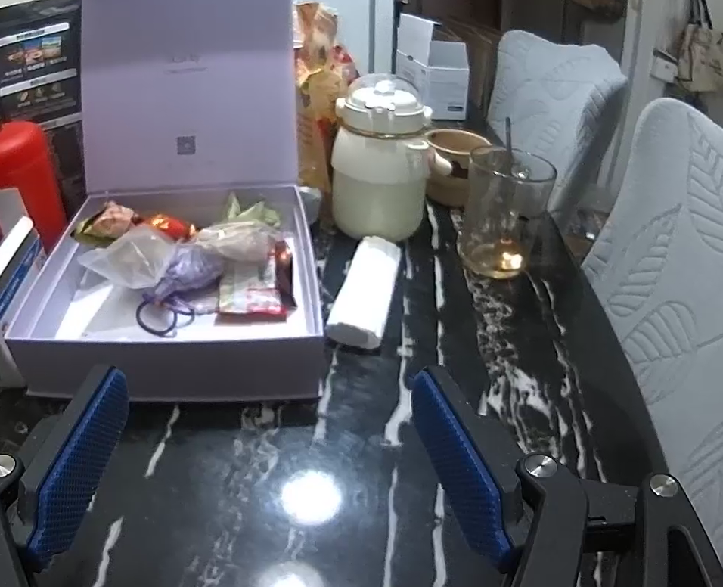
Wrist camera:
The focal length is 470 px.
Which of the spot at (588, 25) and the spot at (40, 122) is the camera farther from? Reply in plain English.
I think the spot at (588, 25).
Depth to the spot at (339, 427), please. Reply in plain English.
The depth is 0.304 m.
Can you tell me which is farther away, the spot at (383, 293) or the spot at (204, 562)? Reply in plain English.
Looks like the spot at (383, 293).
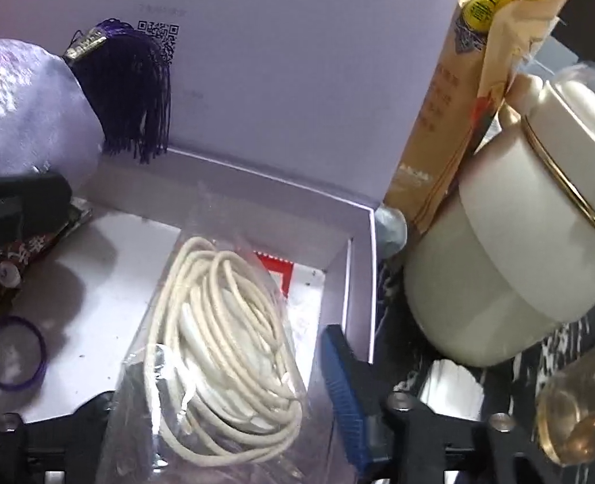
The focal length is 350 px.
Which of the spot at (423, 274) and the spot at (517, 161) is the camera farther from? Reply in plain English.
I think the spot at (423, 274).
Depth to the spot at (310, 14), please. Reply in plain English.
The depth is 0.114 m.
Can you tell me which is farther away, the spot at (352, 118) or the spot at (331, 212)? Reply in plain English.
Looks like the spot at (331, 212).
